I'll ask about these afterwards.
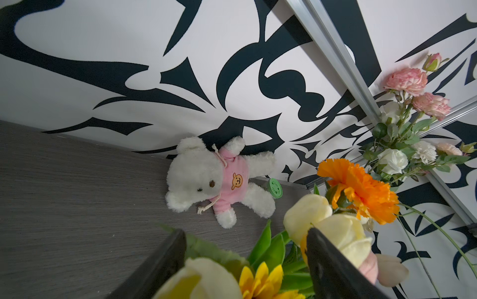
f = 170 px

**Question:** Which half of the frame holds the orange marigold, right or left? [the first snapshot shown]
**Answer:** right

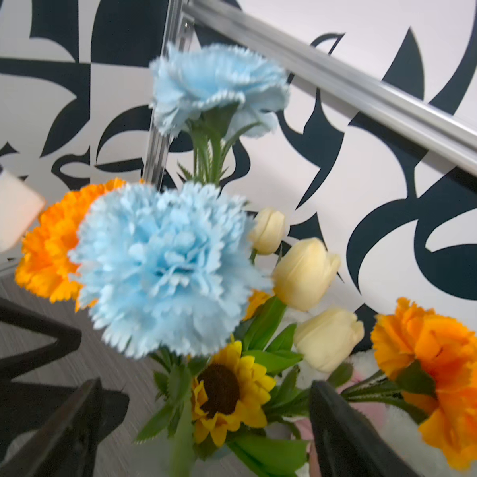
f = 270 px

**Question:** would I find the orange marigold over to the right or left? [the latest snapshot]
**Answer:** right

